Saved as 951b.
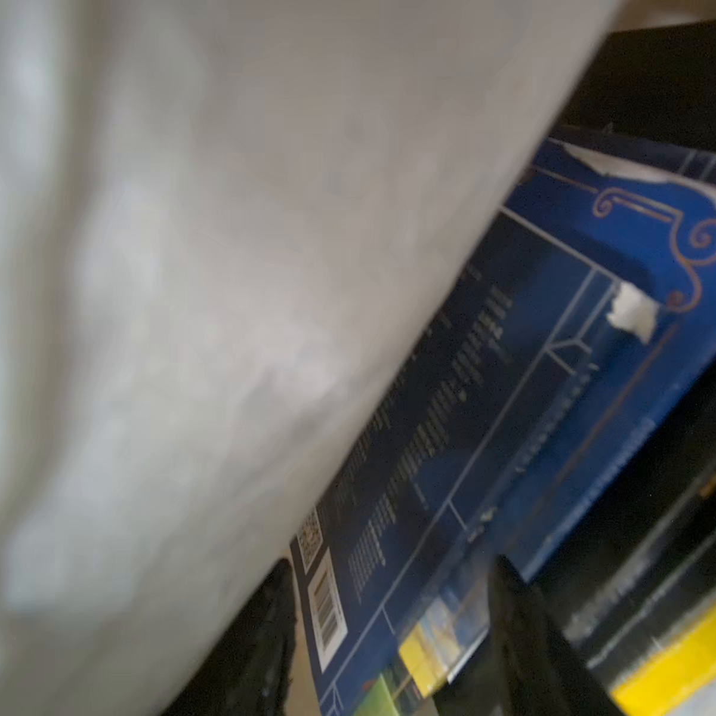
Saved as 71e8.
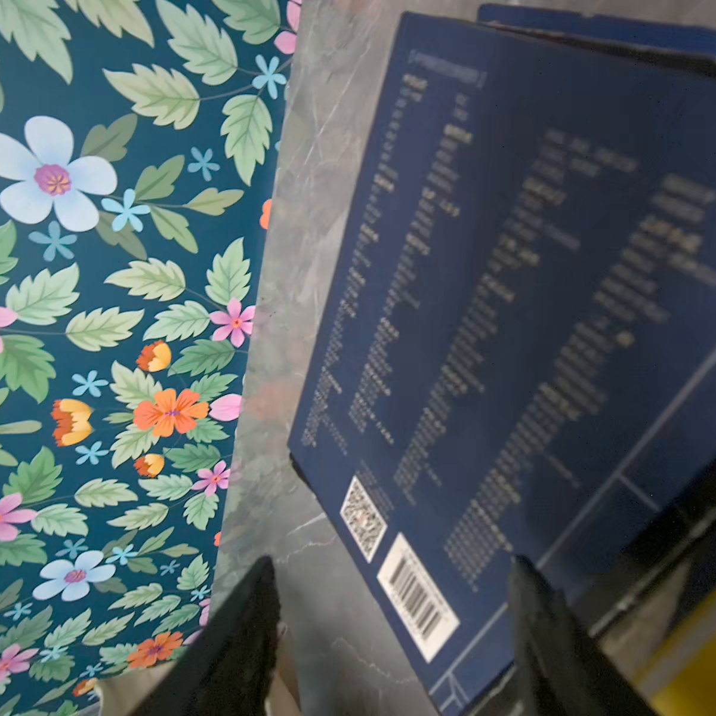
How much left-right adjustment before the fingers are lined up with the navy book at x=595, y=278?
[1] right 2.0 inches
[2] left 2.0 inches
1

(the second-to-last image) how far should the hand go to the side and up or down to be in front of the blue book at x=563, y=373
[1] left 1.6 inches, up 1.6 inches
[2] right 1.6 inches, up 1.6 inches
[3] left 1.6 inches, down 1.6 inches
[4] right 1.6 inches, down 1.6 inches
2

